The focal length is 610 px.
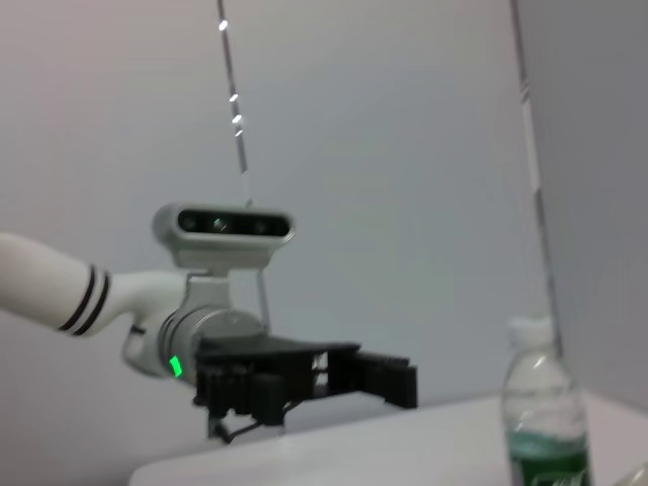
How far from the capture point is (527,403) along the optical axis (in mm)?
450

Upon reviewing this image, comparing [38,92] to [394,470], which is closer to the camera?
[394,470]

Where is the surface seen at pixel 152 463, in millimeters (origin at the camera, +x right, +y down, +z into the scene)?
(-230, 282, 796)

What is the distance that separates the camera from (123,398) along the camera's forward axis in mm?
794

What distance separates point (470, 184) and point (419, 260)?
0.420 ft

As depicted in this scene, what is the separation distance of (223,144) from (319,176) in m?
0.134

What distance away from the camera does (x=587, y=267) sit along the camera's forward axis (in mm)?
793

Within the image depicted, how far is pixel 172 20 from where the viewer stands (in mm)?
800

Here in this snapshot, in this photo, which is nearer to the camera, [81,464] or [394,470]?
[394,470]

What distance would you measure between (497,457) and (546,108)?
1.498ft

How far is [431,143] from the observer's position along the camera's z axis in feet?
2.792

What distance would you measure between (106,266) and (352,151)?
0.356 meters

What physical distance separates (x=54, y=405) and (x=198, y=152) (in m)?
0.369

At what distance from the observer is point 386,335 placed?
0.854m

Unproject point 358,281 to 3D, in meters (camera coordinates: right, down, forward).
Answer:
(0.039, 0.052, 0.845)

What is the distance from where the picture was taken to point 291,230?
42.4 centimetres

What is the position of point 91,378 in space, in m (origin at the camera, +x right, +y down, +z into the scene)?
(-0.304, 0.170, 0.786)

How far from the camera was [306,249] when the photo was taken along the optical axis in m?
0.833

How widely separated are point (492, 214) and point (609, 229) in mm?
164

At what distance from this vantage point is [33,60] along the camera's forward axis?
77.2cm

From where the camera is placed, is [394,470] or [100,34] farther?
[100,34]
